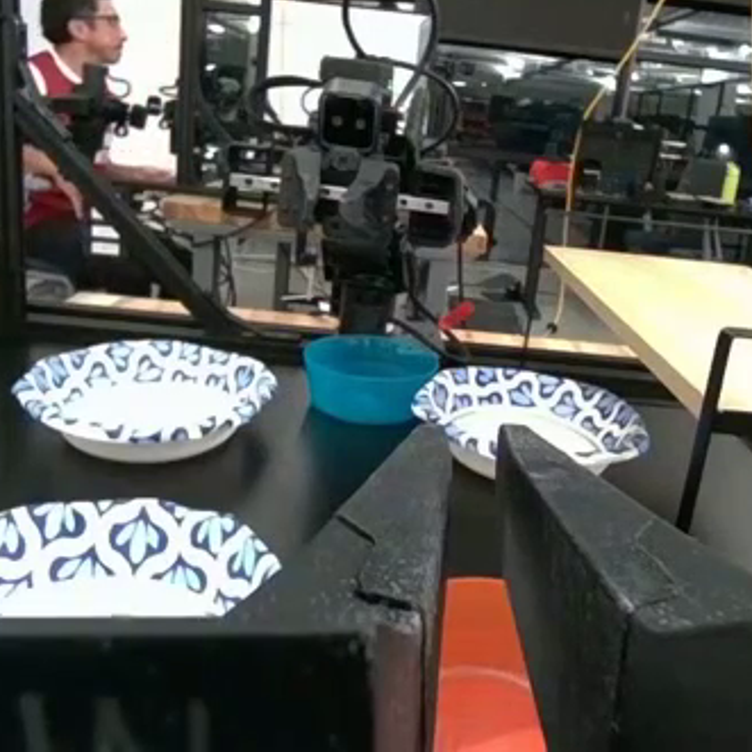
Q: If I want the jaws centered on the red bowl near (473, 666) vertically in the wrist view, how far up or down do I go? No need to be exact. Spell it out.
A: Down: twenty centimetres.
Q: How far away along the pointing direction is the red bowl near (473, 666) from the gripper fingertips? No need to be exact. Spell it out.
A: Seventeen centimetres.
